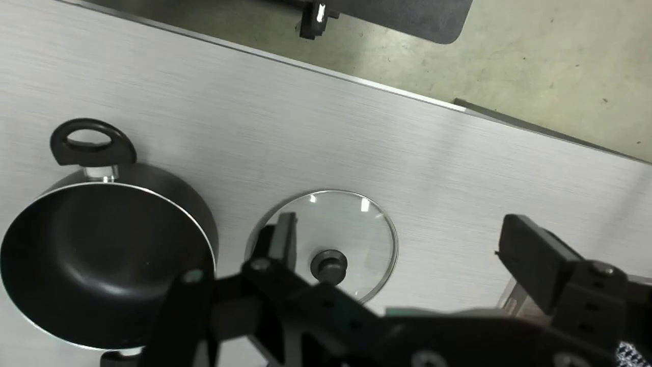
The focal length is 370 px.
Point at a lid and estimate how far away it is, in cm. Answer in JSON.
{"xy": [347, 241], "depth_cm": 62.6}
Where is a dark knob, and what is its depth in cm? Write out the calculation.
Pixel: (329, 264)
Edges: (311, 261), (346, 270)
Size in pixels = sqrt((346 - 311)**2 + (270 - 261)**2) = 36 px
Physical size ~ 6.0 cm
Distance = focal length * physical size / size in pixels = 370 * 6.0 / 36 = 61.7 cm
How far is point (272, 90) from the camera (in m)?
0.514
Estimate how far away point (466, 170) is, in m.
0.616
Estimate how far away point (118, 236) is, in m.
0.547
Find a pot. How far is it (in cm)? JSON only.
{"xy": [116, 230], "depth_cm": 54.4}
